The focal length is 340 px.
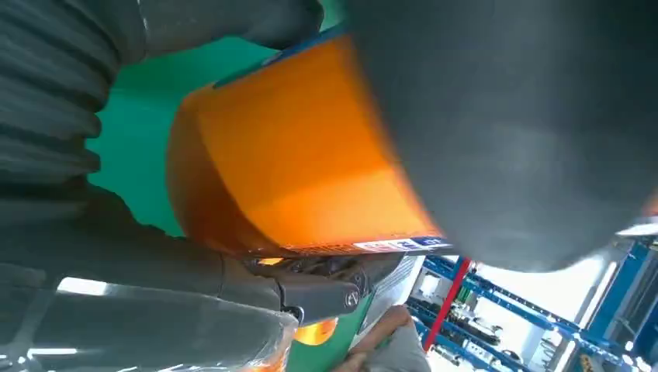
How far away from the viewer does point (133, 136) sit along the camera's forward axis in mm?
214

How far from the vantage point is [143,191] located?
0.23 m

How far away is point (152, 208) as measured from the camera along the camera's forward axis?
0.24 metres

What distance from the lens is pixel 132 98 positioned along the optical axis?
0.21 m

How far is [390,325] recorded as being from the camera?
1.11 meters
